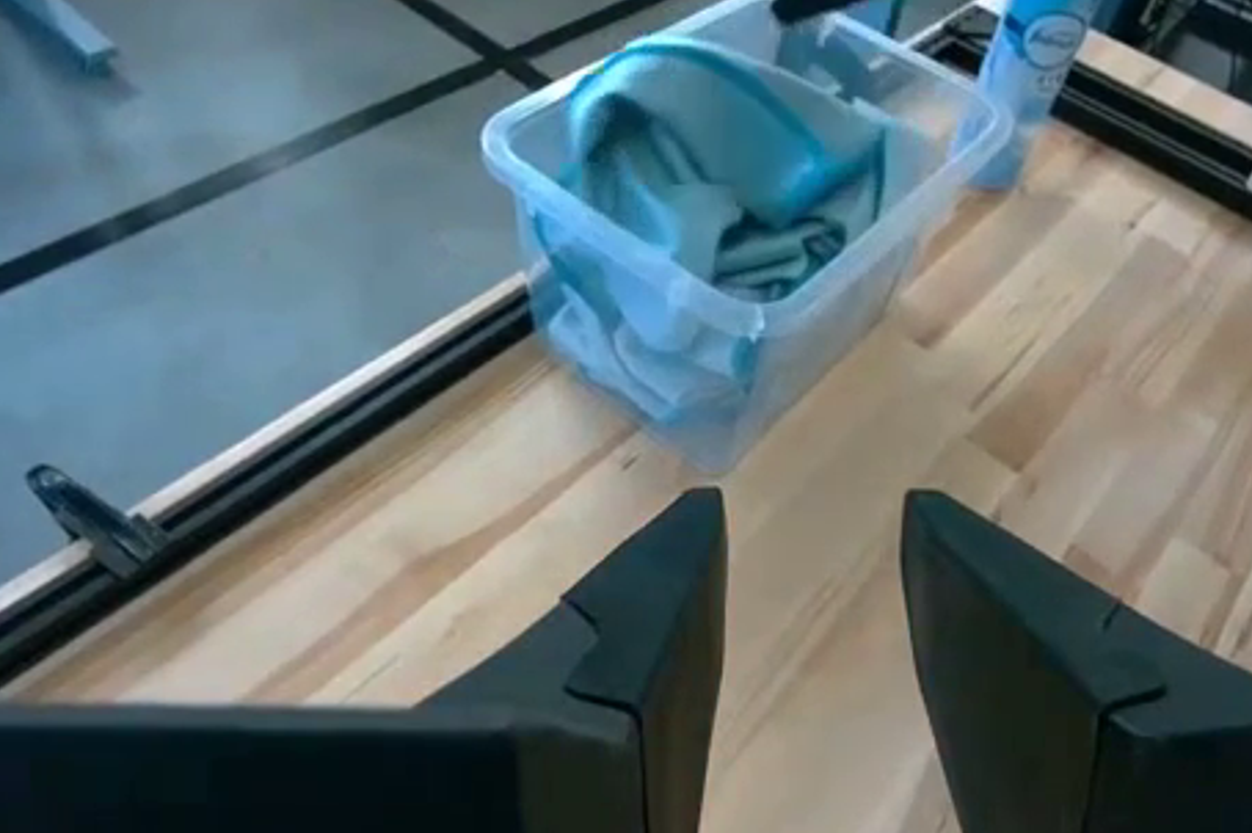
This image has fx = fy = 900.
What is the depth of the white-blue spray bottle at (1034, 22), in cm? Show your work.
True size ≈ 5.3 cm
Edge pixels: (1008, 12), (1079, 41)
Size in pixels = √((1079 - 1008)² + (41 - 12)²) = 77 px
Depth = focal length · true size / size in pixels = 900 · 5.3 / 77 = 61.9 cm
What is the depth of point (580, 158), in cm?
43.7
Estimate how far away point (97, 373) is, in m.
1.548
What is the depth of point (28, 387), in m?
1.513
